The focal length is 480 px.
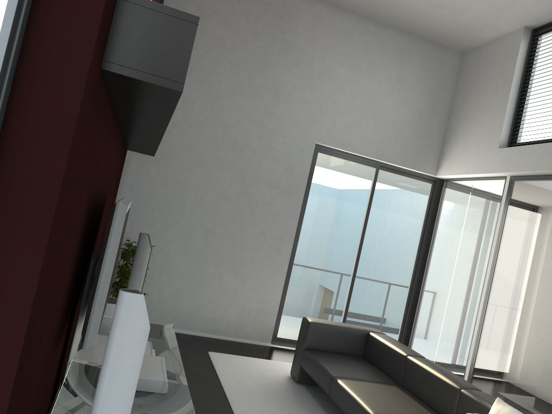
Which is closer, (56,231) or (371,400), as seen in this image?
(56,231)

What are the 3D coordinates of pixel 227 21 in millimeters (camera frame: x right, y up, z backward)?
(-592, 2278, -5865)

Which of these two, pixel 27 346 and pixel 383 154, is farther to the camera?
pixel 383 154

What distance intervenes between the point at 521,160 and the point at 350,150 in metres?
2.05

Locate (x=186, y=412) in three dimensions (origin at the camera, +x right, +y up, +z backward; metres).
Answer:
(-0.50, -1.15, -2.67)

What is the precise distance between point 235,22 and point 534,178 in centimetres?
392

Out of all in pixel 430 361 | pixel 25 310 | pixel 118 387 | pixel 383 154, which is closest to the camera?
pixel 25 310

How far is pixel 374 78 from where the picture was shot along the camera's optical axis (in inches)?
253

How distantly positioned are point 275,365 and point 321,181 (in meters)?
2.43

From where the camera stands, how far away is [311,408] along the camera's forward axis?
4.29m

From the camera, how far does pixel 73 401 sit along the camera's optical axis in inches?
98.3

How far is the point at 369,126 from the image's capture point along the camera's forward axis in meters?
6.44

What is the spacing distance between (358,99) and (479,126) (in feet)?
5.15

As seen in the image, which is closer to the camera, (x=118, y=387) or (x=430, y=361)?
(x=118, y=387)

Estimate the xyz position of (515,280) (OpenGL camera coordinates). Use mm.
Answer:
(2591, -796, -5169)

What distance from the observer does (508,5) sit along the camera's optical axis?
533 cm

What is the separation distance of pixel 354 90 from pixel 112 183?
3.58 metres

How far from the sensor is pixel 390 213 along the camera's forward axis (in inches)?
264

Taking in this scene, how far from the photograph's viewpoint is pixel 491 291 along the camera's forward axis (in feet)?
17.9

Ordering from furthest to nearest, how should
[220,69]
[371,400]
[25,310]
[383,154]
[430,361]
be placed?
[383,154], [220,69], [430,361], [371,400], [25,310]

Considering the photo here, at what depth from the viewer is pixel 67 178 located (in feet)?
5.23

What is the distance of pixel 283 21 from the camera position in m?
6.06

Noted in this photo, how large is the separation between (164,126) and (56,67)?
1350mm
